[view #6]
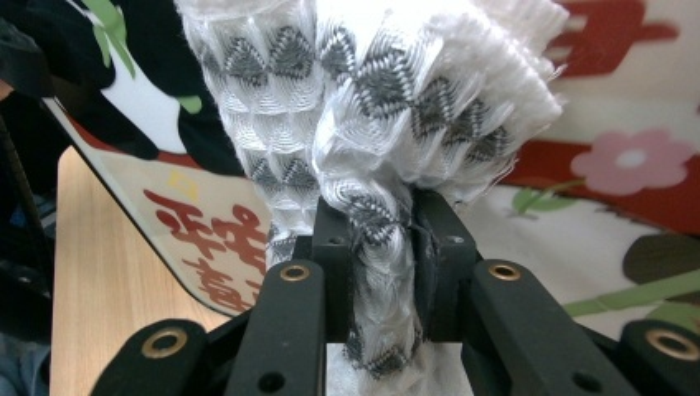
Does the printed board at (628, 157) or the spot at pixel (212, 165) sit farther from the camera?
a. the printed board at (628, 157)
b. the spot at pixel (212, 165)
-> b
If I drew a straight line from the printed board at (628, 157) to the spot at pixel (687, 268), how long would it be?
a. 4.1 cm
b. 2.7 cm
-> a
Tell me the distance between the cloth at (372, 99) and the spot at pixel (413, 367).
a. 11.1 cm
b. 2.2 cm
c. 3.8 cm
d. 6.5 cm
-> d
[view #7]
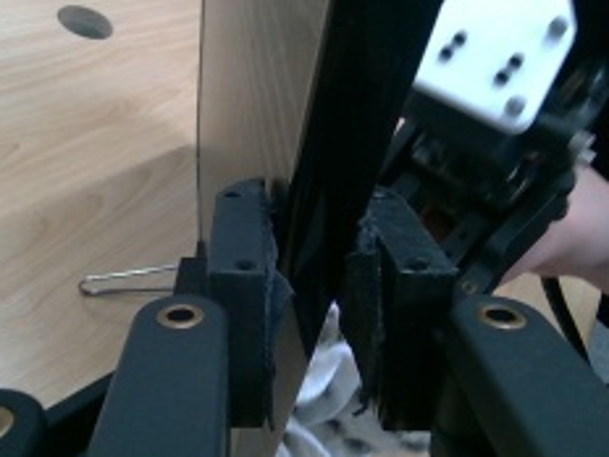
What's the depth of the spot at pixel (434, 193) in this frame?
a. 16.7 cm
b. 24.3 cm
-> b
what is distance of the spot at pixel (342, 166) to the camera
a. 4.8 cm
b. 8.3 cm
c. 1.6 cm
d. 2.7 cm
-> b
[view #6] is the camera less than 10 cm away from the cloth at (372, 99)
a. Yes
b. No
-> a
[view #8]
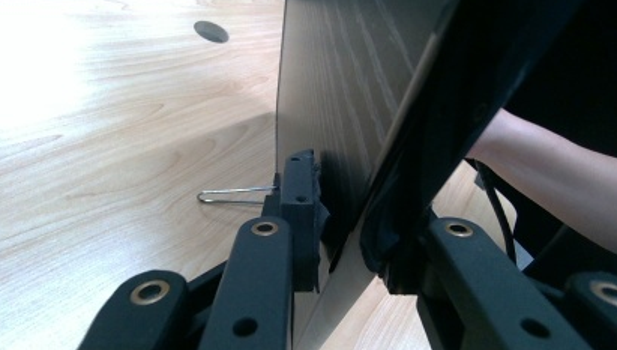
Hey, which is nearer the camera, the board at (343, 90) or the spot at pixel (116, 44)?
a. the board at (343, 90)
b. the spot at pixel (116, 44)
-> a
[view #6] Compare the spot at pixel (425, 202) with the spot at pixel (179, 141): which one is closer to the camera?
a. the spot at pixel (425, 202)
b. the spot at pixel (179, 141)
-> a
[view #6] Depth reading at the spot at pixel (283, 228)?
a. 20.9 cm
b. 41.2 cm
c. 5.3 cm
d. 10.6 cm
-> d
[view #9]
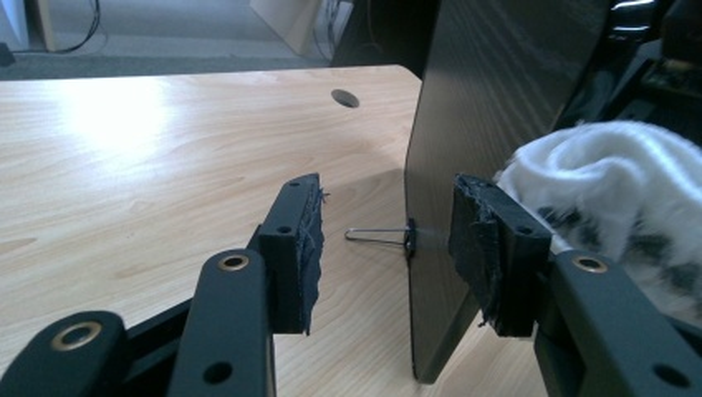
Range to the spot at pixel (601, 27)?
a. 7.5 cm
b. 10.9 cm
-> b
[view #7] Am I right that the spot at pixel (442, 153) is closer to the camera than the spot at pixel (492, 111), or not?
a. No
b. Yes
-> a
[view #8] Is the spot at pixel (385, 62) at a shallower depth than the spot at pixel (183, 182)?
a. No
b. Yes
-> b
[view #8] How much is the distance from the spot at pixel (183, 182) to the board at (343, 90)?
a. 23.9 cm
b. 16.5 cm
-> a
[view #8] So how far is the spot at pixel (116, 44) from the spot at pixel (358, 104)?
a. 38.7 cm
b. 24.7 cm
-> a
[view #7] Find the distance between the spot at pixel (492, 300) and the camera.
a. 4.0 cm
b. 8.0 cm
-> b
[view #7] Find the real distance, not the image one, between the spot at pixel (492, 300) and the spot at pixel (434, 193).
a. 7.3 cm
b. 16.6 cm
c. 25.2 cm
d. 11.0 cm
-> b
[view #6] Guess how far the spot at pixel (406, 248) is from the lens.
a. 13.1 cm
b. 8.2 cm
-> b
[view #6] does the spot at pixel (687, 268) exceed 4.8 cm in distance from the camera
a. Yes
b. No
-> a
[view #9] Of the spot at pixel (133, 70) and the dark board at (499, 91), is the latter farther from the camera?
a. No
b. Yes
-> a
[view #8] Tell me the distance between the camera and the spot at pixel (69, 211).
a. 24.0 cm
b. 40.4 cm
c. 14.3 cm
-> a
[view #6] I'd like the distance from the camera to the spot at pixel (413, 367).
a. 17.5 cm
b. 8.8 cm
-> b
